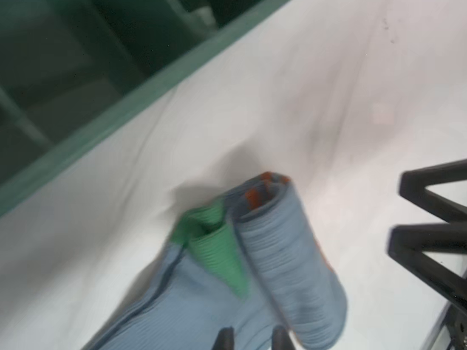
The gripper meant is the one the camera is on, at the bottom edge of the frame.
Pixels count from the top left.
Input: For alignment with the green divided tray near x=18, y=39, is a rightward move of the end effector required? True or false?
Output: false
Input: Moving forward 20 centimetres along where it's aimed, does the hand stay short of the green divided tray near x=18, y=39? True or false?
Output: false
